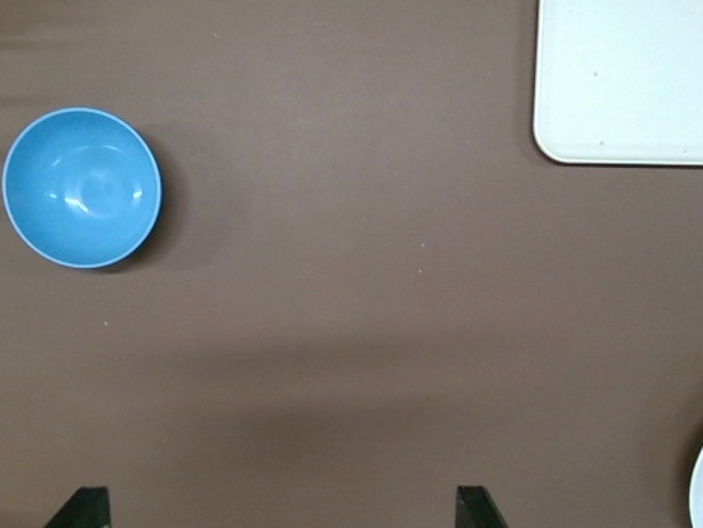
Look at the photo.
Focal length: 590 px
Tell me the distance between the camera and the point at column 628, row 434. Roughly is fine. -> Roughly 585 mm from the viewpoint.
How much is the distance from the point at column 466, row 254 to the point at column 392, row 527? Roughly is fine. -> About 282 mm.
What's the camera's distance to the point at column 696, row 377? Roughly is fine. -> I'd estimate 582 mm.
